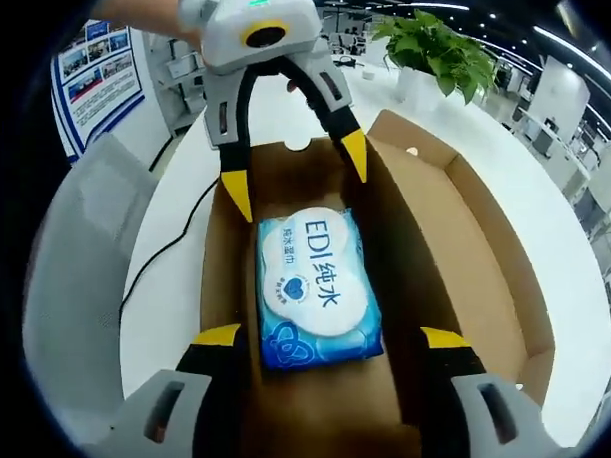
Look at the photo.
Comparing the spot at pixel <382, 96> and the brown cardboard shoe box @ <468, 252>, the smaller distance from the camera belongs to the brown cardboard shoe box @ <468, 252>.
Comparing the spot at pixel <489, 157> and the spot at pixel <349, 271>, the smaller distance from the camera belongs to the spot at pixel <349, 271>.
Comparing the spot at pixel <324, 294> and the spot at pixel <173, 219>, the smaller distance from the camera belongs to the spot at pixel <324, 294>.
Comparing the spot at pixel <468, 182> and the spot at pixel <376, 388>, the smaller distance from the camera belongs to the spot at pixel <376, 388>.
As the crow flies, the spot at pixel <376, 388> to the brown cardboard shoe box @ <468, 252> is 149 mm.
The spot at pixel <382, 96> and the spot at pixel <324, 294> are 647 mm apart.
